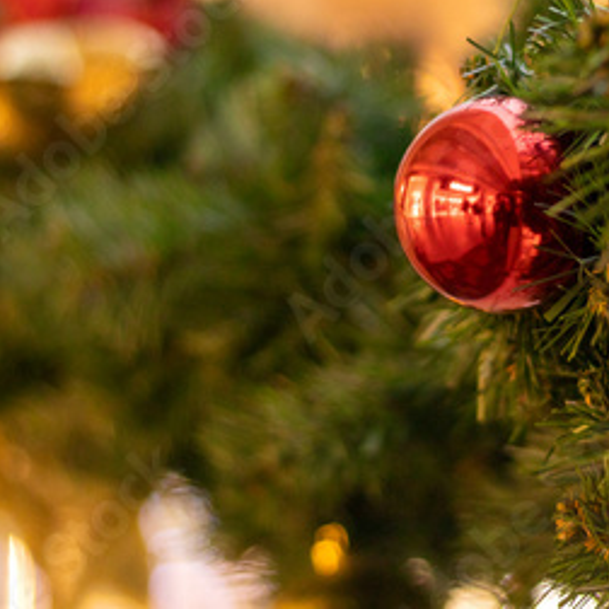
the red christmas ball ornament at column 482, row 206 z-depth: 468mm.
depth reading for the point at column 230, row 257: 655mm.
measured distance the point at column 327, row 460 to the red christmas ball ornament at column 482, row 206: 181mm.
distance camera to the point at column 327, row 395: 619mm.
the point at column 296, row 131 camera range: 655mm.
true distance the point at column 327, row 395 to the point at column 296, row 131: 108mm.
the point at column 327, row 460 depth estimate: 611mm.
